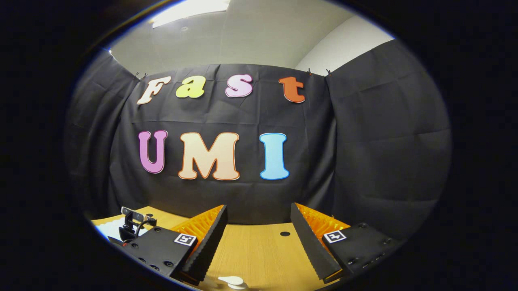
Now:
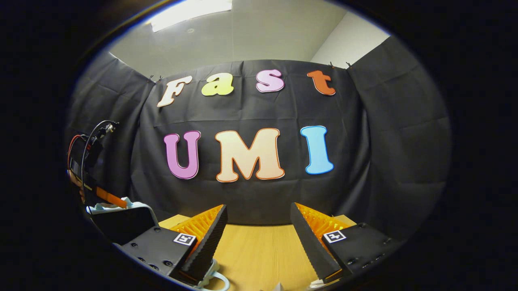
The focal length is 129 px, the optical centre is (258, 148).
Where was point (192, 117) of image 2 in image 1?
[164, 116]
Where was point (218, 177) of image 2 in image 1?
[180, 174]
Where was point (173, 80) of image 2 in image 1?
[154, 79]
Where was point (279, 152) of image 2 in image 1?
[236, 156]
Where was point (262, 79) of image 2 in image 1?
[232, 83]
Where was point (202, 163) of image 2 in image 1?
[168, 160]
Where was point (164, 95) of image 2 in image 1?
[144, 93]
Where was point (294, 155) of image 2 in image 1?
[250, 160]
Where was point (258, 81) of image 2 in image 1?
[228, 86]
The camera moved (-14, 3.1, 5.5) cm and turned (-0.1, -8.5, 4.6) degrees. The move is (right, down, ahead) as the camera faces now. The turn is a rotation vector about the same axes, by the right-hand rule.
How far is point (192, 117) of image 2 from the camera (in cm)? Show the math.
In image 1: (164, 116)
Lens distortion: too large to triangulate
Depth by eye ≈ 76.9 cm
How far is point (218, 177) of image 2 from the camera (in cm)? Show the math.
In image 1: (180, 174)
Lens distortion: too large to triangulate
Depth by eye ≈ 71.9 cm
